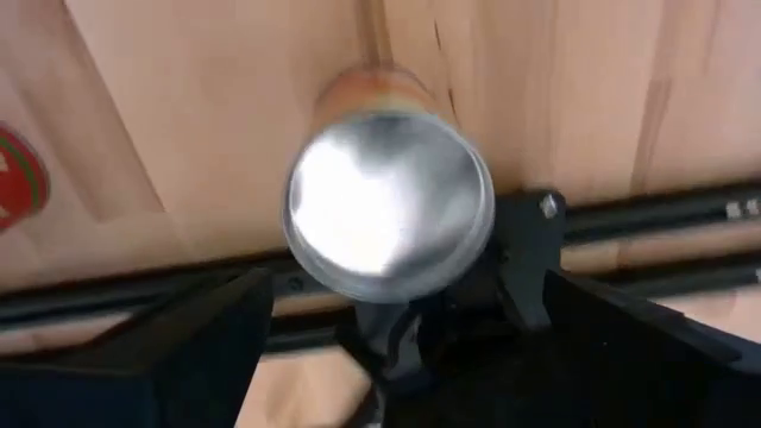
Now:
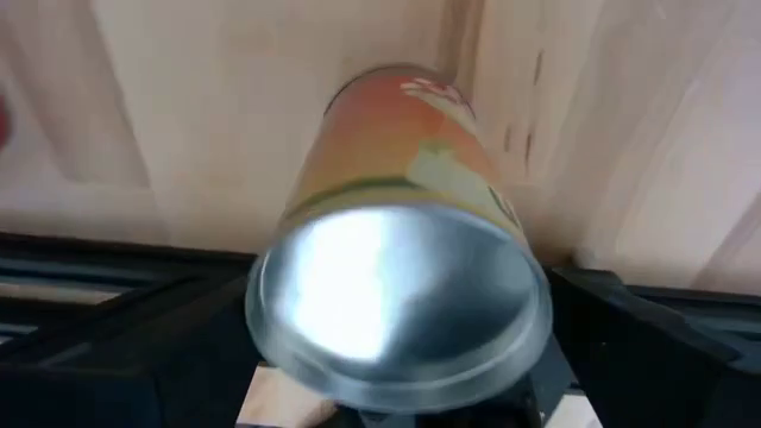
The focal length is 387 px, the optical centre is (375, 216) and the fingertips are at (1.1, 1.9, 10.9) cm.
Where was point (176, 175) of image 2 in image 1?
[183, 192]
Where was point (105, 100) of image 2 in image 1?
[118, 142]
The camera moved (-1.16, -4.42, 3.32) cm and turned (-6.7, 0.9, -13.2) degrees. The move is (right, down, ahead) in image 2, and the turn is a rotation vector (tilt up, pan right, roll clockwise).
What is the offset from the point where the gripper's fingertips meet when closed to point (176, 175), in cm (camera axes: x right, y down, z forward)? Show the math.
Same point in image 1: (183, 192)
Lens distortion: small
Corrected for the turn = (183, 192) rotated by (6.7, -0.9, 13.2) degrees = (187, 101)
Disparity in y = 101 − 175 = -74 px
Pixels from centre = 101 − 216 = -115 px
Depth = (focal length × move down − pixels from centre × move ahead) ÷ disparity = (387 × (-4.42) − (-115) × 3.32) ÷ (-74) = (-1710.54 − (-381.8)) ÷ (-74) = -1328.74 ÷ (-74) = 18.0 cm
Right of the camera = (x − centre x) × depth ÷ focal length = (176 − 375) × 18.0 ÷ 387 = -9.3 cm
Down from the camera = (y − centre y) × depth ÷ focal length = (175 − 216) × 18.0 ÷ 387 = -1.9 cm
Offset = (right, down, depth) − fingertips = (-9.3, -1.9, 18.0) − (1.1, 1.9, 10.9) = (-10.4, -3.8, 7.1) cm
Would the fingertips close on that exact spot? no
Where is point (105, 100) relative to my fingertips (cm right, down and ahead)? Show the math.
Same point in image 1: (118, 142)
Lens distortion: small
Corrected for the turn = (118, 142) rotated by (6.7, -0.9, 13.2) degrees = (129, 32)
Disparity in y = 32 − 100 = -68 px
Pixels from centre = 32 − 216 = -184 px
Depth = (focal length × move down − pixels from centre × move ahead) ÷ disparity = (387 × (-4.42) − (-184) × 3.32) ÷ (-68) = (-1710.54 − (-610.88)) ÷ (-68) = -1099.66 ÷ (-68) = 16.2 cm
Right of the camera ≈ -11.5 cm
Down from the camera ≈ -4.9 cm
Offset = (right, down, depth) − fingertips = (-11.5, -4.9, 16.2) − (1.1, 1.9, 10.9) = (-12.6, -6.8, 5.3) cm
Would the fingertips close on that exact spot? no
